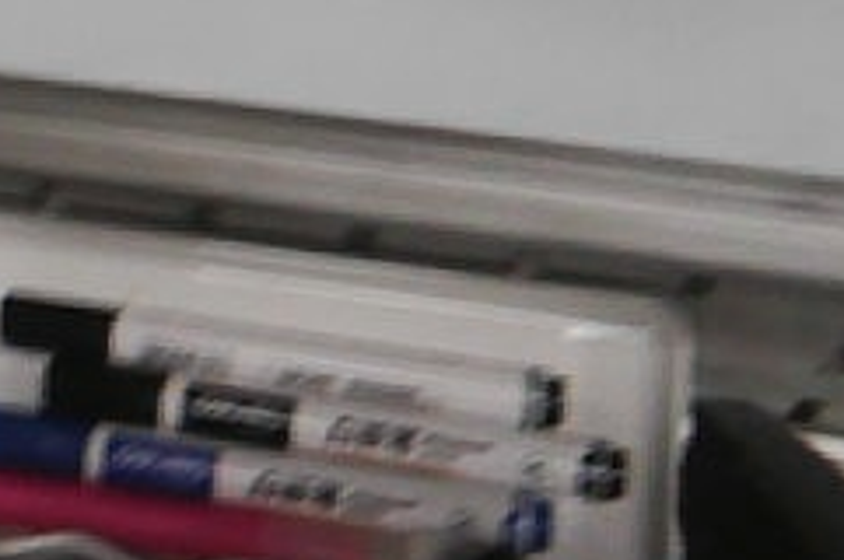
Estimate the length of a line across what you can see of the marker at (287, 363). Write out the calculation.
True span ≈ 14.4 cm
Endpoints: (2, 318), (566, 407)
Span in the image = √((566 - 2)² + (407 - 318)²) = 571 px
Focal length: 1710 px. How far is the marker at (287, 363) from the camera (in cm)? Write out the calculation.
Distance from the camera = focal length · true span / span in the image = 1710 · 14.4 / 571 = 43.1 cm
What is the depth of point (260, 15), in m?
0.285
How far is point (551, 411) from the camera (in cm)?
41.8
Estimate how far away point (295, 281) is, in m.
0.432
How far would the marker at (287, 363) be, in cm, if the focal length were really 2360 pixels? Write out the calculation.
Distance from the camera = focal length · true span / span in the image = 2360 · 14.4 / 571 = 59.5 cm
